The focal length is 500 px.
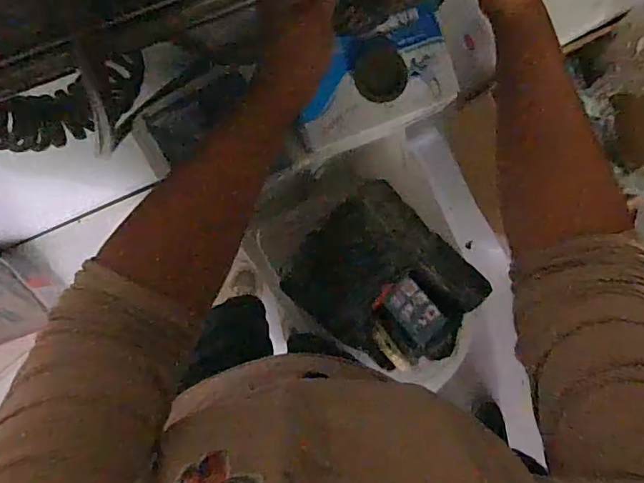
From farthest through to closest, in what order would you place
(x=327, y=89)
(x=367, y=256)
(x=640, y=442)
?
(x=367, y=256)
(x=327, y=89)
(x=640, y=442)

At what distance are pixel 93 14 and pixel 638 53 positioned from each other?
0.693 m

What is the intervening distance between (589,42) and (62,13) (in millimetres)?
740

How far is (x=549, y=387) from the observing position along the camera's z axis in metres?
0.304

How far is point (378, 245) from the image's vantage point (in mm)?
836

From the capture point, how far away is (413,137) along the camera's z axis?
0.941m

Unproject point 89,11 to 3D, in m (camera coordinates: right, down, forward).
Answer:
(-0.120, -0.120, 0.269)

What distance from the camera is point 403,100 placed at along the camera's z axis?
587 mm

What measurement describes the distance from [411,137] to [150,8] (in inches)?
28.14

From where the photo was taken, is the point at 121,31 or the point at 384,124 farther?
the point at 384,124

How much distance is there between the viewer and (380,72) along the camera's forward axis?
573mm

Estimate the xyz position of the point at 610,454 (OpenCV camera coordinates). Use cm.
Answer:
(16.2, 11.9, 26.8)

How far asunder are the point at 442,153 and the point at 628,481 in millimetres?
735

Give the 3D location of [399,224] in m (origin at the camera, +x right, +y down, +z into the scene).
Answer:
(0.133, -0.029, 0.837)

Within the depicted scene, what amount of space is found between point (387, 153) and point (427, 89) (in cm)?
38.5

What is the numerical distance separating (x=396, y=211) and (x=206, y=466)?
63.0 cm

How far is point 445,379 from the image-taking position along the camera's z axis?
0.930 m

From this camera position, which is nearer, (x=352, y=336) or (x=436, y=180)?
(x=352, y=336)

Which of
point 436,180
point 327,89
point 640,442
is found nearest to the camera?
point 640,442

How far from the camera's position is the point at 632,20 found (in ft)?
2.193

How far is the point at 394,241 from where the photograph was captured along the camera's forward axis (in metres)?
0.837

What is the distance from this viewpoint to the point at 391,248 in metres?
0.838

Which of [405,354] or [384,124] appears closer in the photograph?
[384,124]
